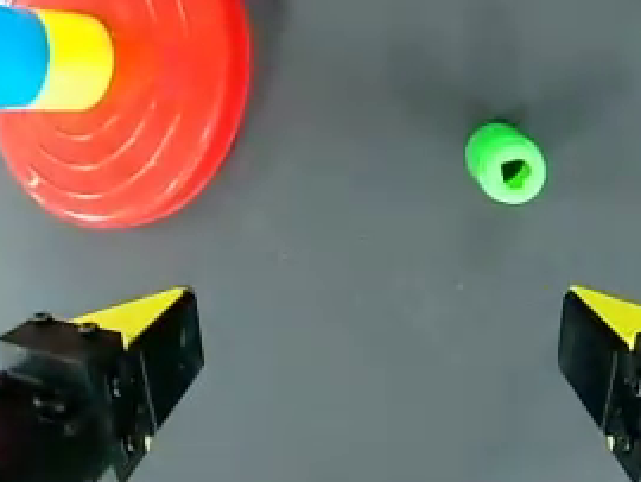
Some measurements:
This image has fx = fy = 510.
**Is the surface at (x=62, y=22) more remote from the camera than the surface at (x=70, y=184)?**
no

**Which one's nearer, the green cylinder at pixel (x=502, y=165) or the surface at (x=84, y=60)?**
the green cylinder at pixel (x=502, y=165)

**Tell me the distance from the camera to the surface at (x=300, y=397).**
around 27.9 centimeters

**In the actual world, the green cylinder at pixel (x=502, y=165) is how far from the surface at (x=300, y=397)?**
around 17.7 centimeters

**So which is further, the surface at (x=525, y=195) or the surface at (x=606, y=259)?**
the surface at (x=606, y=259)

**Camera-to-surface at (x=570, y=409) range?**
around 24.5 centimeters

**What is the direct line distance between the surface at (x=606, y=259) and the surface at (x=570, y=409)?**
around 9.1 centimeters

